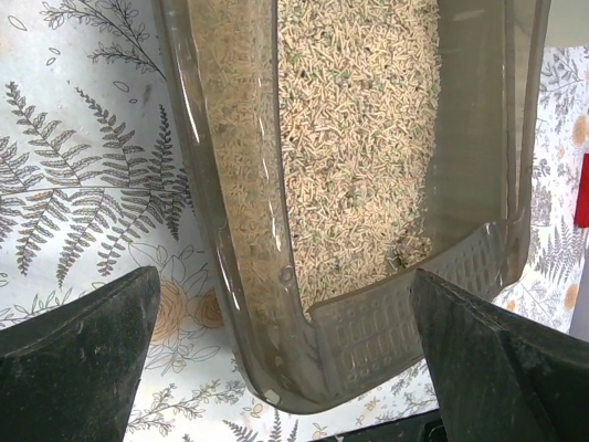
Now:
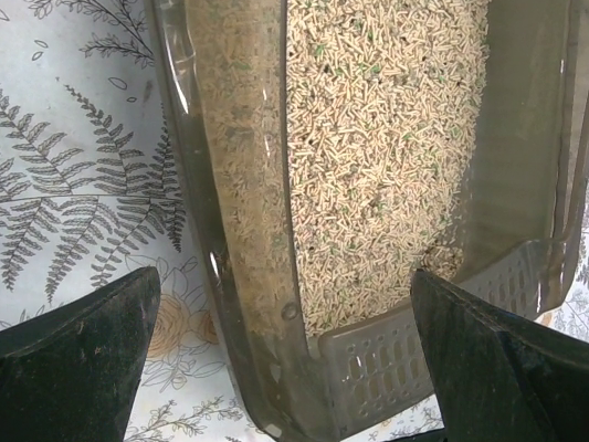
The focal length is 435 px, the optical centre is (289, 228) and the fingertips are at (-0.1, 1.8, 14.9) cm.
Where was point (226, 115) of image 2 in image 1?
[218, 113]
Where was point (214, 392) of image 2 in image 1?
[212, 376]
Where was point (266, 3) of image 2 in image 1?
[251, 17]
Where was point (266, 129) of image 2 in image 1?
[255, 126]
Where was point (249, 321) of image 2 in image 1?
[248, 289]
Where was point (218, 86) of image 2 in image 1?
[209, 88]
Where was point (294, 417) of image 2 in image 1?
[292, 377]
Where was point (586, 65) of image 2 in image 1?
[522, 68]
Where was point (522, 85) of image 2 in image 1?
[471, 89]
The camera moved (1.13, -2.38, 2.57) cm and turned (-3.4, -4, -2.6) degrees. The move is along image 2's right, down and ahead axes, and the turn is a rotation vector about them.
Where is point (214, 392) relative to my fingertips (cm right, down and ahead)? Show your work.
Same point in image 1: (212, 376)
Lens distortion: small
Corrected for the turn = (212, 376) rotated by (3.4, 4, 2.6) degrees = (238, 344)
Shift in y = 344 - 392 = -48 px
Pixels from centre = 344 - 228 = 116 px
Depth = (focal length · move down - pixels from centre · move ahead) / shift = (435 · (-2.38) - 116 · 2.57) / (-48) = (-1035.3 - 298.12) / (-48) = -1333.42 / (-48) = 27.8 cm
Right of the camera = (x - centre x) · depth / focal length = (214 - 289) · 27.8 / 435 = -4.8 cm
Down from the camera = (y - centre y) · depth / focal length = (392 - 228) · 27.8 / 435 = 10.5 cm
From the fingertips = (right, down, depth) - fingertips = (-4.8, 10.5, 27.8) - (-0.1, 1.8, 14.9) = (-4.7, 8.7, 12.9) cm
Would closing now pinch that exact spot? no
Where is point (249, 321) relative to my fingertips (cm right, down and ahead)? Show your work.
Same point in image 1: (248, 289)
Lens distortion: small
Corrected for the turn = (248, 289) rotated by (3.4, 4, 2.6) degrees = (277, 261)
Shift in y = 261 - 321 = -60 px
Pixels from centre = 261 - 228 = 33 px
Depth = (focal length · move down - pixels from centre · move ahead) / shift = (435 · (-2.38) - 33 · 2.57) / (-60) = (-1035.3 - 84.81) / (-60) = -1120.11 / (-60) = 18.7 cm
Right of the camera = (x - centre x) · depth / focal length = (249 - 289) · 18.7 / 435 = -1.7 cm
Down from the camera = (y - centre y) · depth / focal length = (321 - 228) · 18.7 / 435 = 4.0 cm
From the fingertips = (right, down, depth) - fingertips = (-1.7, 4.0, 18.7) - (-0.1, 1.8, 14.9) = (-1.6, 2.2, 3.8) cm
Would closing now pinch that exact spot? no
